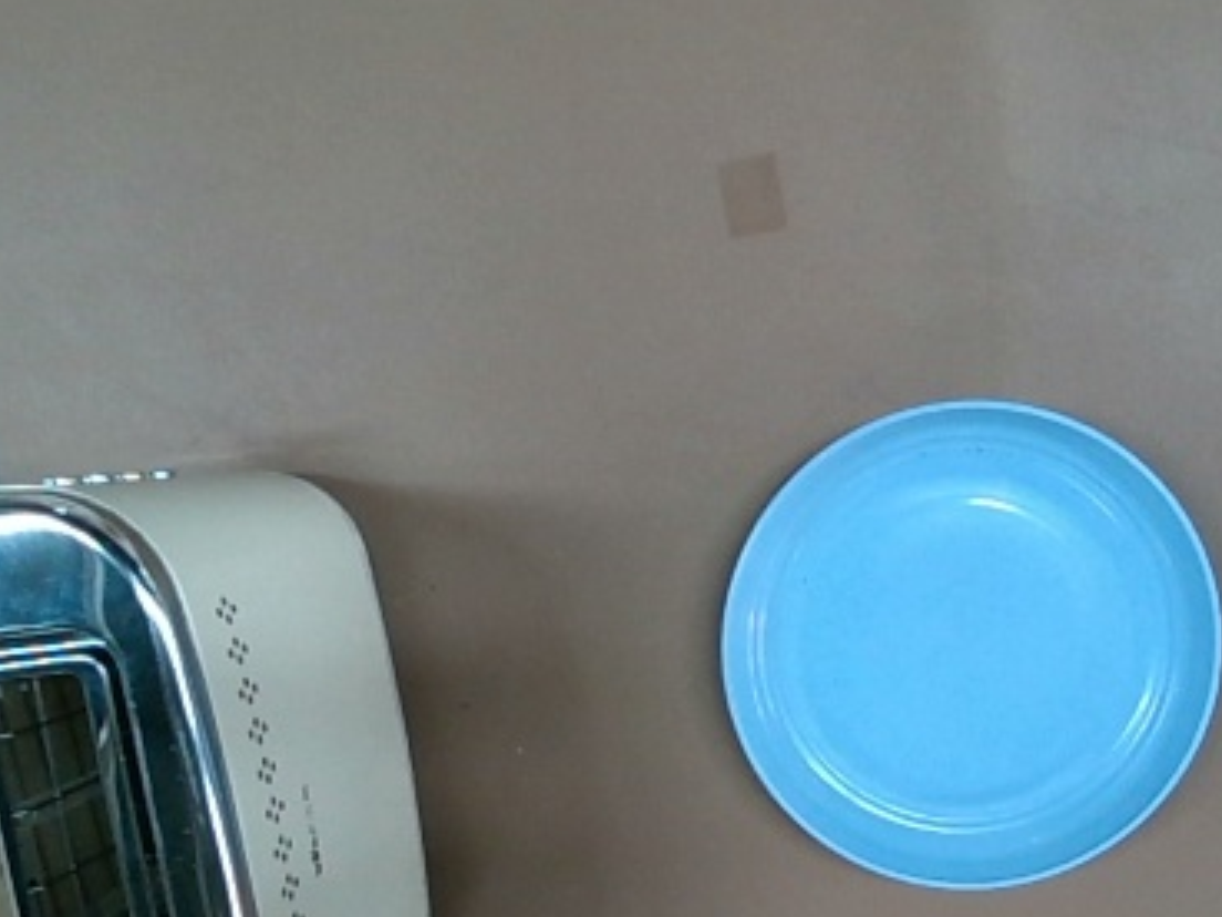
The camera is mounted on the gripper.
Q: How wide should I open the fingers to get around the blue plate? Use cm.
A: 19.9 cm or so.
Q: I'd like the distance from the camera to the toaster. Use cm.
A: 37.3 cm, roughly.
